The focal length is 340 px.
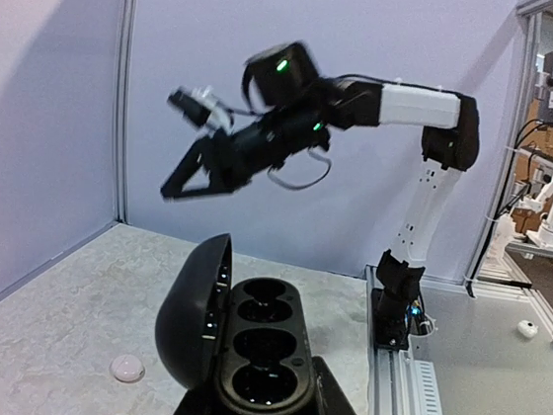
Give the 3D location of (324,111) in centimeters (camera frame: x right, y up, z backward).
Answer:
(5.5, 11.0, -37.2)

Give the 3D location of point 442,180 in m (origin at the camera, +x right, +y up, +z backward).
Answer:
(0.270, 0.043, -0.500)

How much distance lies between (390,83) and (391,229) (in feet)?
1.617

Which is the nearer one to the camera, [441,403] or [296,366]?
[296,366]

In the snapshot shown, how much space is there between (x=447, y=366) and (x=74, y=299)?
733mm

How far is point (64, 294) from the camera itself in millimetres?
573

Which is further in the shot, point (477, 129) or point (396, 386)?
point (396, 386)

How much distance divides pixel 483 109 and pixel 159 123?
0.830m

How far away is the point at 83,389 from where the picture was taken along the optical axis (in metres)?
0.391

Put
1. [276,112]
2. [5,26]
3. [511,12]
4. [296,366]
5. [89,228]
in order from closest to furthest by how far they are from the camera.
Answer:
1. [296,366]
2. [276,112]
3. [5,26]
4. [511,12]
5. [89,228]

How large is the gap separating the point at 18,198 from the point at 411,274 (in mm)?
802

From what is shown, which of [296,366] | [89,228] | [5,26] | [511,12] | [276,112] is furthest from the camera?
[89,228]

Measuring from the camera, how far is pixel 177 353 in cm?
7.5

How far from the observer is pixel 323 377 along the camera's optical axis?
8.0 cm

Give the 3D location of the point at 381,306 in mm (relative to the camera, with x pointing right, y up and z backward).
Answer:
(211, -198, -633)

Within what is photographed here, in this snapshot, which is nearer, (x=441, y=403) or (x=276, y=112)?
(x=276, y=112)

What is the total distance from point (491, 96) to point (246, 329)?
2.704 ft

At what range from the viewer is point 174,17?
0.753m

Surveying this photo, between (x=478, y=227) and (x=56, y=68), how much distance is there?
3.568ft

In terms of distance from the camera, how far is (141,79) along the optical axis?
2.713 feet

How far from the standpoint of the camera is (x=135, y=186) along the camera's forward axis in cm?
93.8

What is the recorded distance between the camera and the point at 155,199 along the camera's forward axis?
3.067 ft

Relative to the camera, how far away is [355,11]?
2.181 ft
